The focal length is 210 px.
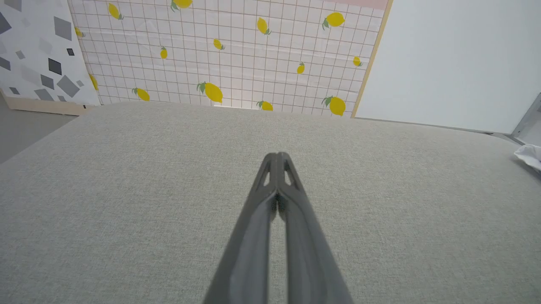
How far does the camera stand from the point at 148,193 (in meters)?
0.251

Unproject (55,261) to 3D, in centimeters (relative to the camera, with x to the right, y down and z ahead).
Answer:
(-19.5, 10.7, 17.8)

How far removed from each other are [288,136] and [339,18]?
690 mm

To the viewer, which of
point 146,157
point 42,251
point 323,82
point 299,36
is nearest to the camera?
point 42,251

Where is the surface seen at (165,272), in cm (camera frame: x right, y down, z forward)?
(-9.3, 11.5, 18.3)

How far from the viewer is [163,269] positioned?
0.185 m

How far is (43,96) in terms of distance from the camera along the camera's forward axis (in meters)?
1.028

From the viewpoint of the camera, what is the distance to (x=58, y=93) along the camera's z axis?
1.017 metres

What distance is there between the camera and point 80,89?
1.003 meters

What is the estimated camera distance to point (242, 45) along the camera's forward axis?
0.879 m

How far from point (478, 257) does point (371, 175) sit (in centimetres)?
14.7

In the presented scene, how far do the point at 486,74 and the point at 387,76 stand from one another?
22.20 inches

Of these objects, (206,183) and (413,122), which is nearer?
(206,183)

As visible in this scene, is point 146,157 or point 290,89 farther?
point 290,89

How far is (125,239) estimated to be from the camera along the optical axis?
0.202 metres

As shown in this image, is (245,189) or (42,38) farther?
(42,38)

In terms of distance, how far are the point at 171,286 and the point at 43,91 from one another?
1417 mm

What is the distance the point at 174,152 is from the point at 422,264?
34.5cm

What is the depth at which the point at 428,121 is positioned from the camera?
1.224 meters

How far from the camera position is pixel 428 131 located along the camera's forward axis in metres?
0.487

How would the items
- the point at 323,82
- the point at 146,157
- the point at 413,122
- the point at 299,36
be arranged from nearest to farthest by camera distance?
the point at 146,157, the point at 299,36, the point at 323,82, the point at 413,122

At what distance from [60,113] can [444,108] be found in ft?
7.133

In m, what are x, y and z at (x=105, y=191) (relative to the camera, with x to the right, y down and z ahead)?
(-0.199, 0.057, 0.248)
